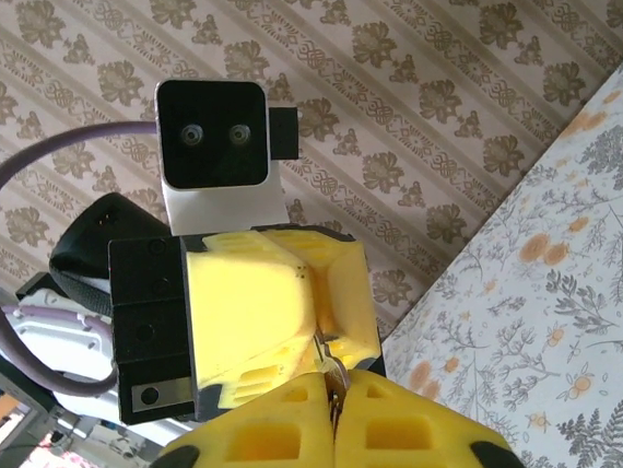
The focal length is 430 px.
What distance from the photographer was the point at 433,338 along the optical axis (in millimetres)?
544

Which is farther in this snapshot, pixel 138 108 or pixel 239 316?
pixel 138 108

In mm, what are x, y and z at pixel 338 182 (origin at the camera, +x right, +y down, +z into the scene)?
(44, -84, 689)

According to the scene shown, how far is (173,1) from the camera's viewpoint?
0.638 metres

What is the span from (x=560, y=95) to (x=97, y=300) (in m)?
0.710

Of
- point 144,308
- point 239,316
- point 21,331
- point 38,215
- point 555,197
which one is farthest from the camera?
point 38,215

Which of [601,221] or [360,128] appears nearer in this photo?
[601,221]

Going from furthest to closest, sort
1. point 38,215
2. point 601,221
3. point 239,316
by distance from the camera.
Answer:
point 38,215 > point 601,221 > point 239,316

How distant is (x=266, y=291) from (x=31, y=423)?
3.176 feet

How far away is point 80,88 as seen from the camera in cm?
66.8

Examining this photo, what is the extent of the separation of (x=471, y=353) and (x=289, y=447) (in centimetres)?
43.1

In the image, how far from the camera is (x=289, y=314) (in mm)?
94

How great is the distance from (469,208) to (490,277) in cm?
20.6

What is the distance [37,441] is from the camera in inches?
33.36

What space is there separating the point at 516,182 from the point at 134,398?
681 millimetres

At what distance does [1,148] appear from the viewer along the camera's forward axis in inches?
27.17

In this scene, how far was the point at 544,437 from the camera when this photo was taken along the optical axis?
12.40 inches

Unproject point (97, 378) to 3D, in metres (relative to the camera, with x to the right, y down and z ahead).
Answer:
(-0.160, 0.108, 0.324)

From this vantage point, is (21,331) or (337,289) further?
(21,331)

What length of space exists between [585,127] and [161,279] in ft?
1.925

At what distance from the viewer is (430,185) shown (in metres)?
0.689

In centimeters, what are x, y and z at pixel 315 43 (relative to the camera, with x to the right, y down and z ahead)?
(0.6, -29.0, 64.5)

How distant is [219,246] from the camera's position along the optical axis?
123mm
